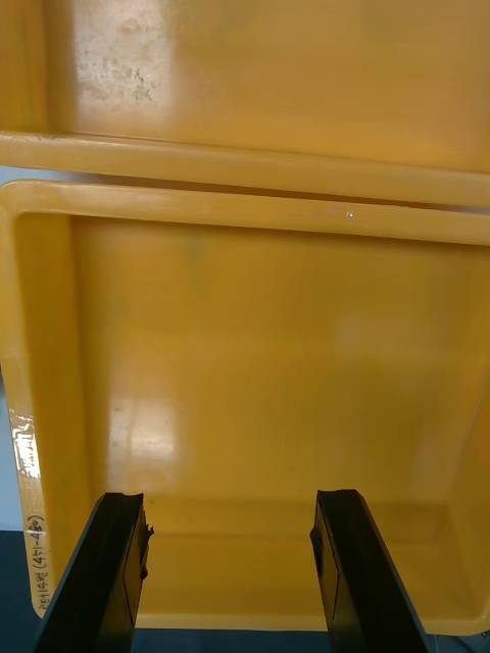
the surface at x=404, y=482 depth - 13 inches
farther from lens, the yellow bin at x=265, y=357 or the surface at x=323, y=46 - the yellow bin at x=265, y=357
the surface at x=160, y=474 to the surface at x=376, y=19 depth separation - 4 inches
the surface at x=124, y=17 z-depth - 9 inches
measured distance the yellow bin at x=265, y=357 to the surface at x=404, y=482 - 7 inches
